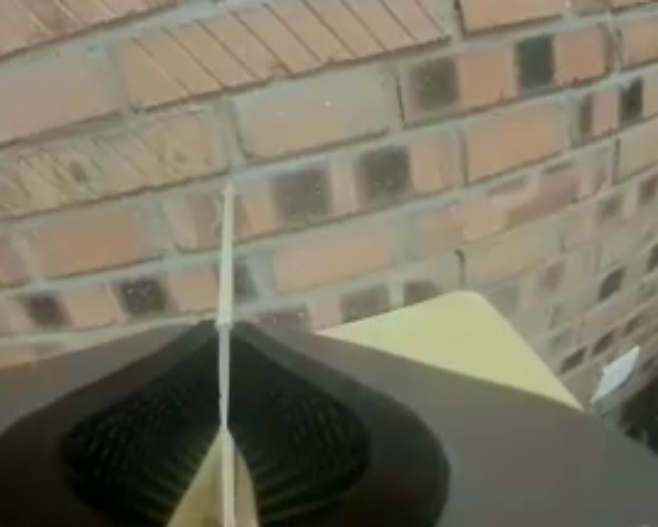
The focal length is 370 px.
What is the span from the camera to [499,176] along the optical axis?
1.065 ft

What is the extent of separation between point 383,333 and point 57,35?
357mm

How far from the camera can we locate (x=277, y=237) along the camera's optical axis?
0.978 ft

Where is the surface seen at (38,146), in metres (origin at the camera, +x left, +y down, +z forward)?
(0.207, -0.073, 0.206)

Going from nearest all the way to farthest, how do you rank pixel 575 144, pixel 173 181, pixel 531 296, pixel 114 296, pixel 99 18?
pixel 99 18 → pixel 173 181 → pixel 114 296 → pixel 575 144 → pixel 531 296

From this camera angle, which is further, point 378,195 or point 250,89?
point 378,195

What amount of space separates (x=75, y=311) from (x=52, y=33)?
0.792 ft

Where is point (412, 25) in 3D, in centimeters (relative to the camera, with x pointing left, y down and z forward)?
(-6.8, -16.0, 23.2)

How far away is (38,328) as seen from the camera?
298 millimetres

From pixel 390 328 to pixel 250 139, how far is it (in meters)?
0.215

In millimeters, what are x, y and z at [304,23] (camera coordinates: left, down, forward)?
(10, -155, 211)

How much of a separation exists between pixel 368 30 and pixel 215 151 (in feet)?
0.452

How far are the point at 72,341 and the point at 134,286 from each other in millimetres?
100

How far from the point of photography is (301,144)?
25.9 cm

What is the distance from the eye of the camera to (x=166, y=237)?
0.274m

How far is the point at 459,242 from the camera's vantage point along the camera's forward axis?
0.353 metres

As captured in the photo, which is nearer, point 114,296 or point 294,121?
point 294,121

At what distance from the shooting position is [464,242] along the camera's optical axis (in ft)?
1.162

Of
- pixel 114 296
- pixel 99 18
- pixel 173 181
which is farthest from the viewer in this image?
pixel 114 296

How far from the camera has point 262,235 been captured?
0.963 feet

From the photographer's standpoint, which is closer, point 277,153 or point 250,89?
point 250,89

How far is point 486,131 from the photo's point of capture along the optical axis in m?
0.296

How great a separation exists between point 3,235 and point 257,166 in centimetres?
22.3
